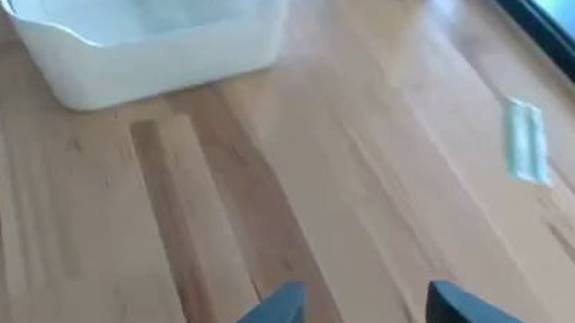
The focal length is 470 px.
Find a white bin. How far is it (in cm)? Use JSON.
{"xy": [96, 0], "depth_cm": 40.5}
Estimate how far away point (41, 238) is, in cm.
28.7
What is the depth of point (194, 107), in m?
0.365
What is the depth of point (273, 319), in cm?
8.3
